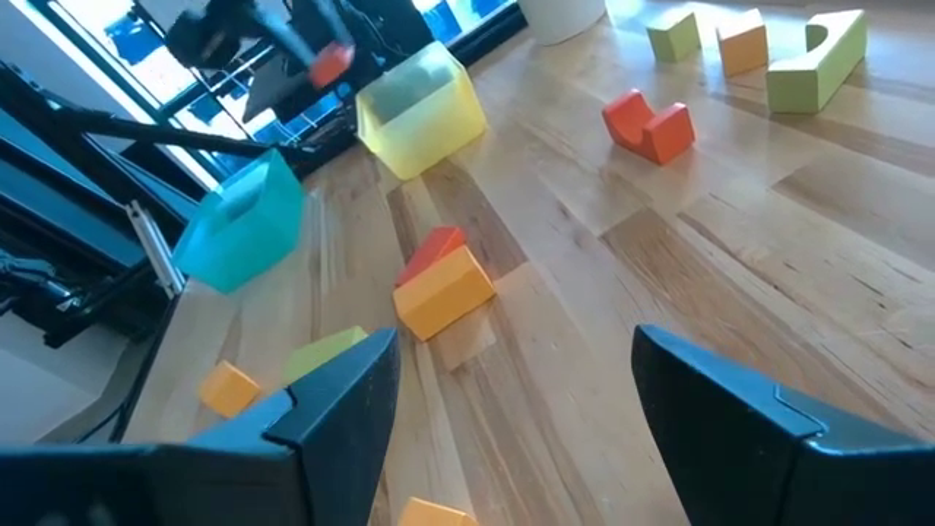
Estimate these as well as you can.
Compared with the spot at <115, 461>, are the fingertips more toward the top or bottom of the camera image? Top.
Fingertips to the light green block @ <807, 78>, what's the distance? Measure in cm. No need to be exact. Approximately 28 centimeters.
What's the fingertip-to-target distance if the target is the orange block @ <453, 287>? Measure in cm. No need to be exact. Approximately 20 centimeters.
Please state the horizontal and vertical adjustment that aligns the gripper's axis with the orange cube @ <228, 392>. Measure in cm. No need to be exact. Left by 20 centimeters, down by 17 centimeters.
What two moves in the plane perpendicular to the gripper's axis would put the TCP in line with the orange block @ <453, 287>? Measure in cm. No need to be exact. Left by 3 centimeters, down by 7 centimeters.
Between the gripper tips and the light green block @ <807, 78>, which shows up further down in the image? The gripper tips.
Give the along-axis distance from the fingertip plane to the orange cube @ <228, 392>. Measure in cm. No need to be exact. Approximately 21 centimeters.
